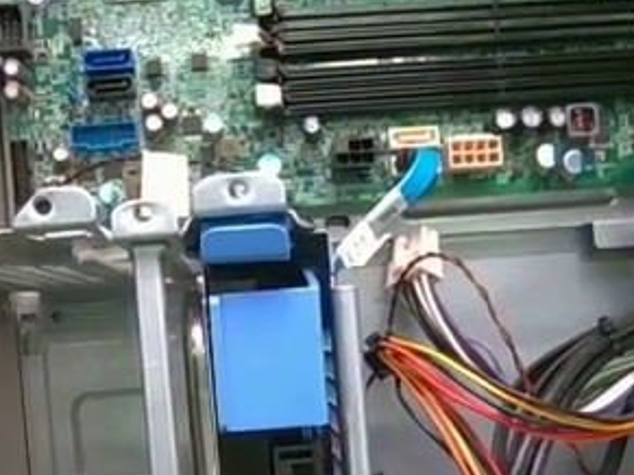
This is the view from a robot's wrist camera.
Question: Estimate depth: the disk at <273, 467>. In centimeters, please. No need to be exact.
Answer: 17cm

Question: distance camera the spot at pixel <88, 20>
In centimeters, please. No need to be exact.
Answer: 31cm

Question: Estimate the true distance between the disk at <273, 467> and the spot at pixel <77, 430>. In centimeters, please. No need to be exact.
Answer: 17cm

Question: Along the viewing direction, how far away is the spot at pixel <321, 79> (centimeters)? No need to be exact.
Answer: 31cm

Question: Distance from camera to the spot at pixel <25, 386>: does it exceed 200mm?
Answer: yes

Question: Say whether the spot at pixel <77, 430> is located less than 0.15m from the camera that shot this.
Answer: no

